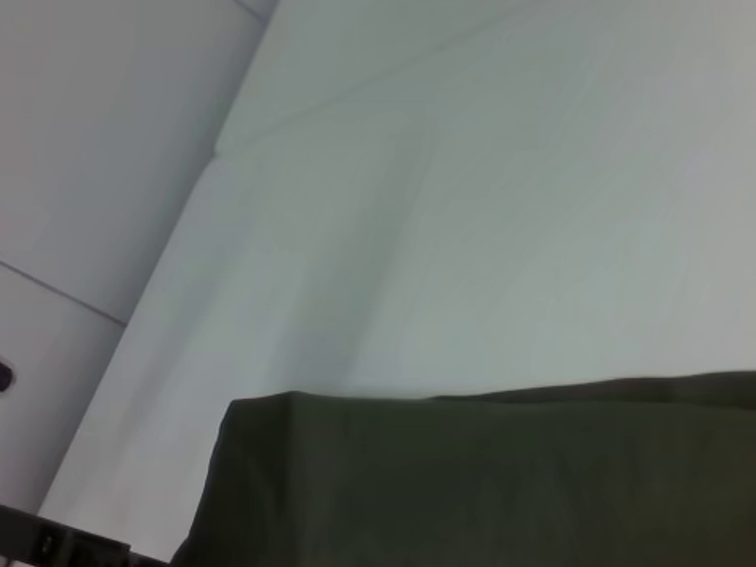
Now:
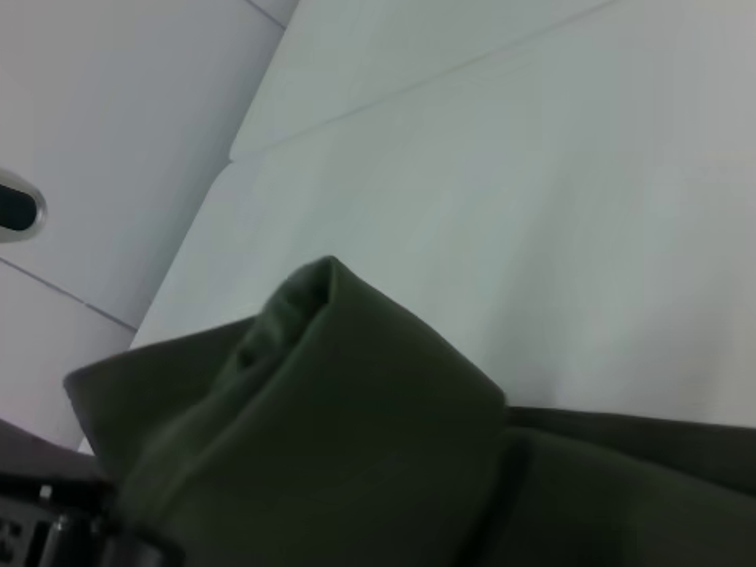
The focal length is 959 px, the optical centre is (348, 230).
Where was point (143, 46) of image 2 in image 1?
[127, 44]
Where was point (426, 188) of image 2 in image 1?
[406, 169]
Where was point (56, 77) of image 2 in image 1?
[40, 75]
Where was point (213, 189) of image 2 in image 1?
[200, 184]
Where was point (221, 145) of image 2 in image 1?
[207, 141]
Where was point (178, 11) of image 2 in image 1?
[161, 9]
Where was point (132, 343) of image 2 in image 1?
[122, 337]
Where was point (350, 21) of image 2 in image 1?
[330, 13]
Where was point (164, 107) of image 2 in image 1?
[149, 104]
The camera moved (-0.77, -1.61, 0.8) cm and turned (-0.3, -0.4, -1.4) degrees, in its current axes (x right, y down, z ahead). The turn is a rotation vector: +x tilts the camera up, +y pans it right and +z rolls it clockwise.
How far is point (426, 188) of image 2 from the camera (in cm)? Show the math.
In image 1: (406, 169)
Lens distortion: small
Corrected for the turn = (406, 169) rotated by (0.3, 0.4, 1.4) degrees = (414, 165)
Parallax in y = 165 - 188 = -23 px
Pixels from centre = 165 - 230 = -65 px
Depth = (focal length * move down - pixels from centre * move ahead) / parallax = (959 * (-1.61) - (-65) * 0.8) / (-23) = (-1543.99 - (-52)) / (-23) = -1491.99 / (-23) = 64.9 cm
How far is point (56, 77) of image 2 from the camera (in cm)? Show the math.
In image 1: (40, 75)
Lens distortion: small
Corrected for the turn = (40, 75) rotated by (0.3, 0.4, 1.4) degrees = (51, 63)
Parallax in y = 63 - 77 = -14 px
Pixels from centre = 63 - 230 = -167 px
Depth = (focal length * move down - pixels from centre * move ahead) / parallax = (959 * (-1.61) - (-167) * 0.8) / (-14) = (-1543.99 - (-133.6)) / (-14) = -1410.39 / (-14) = 100.7 cm
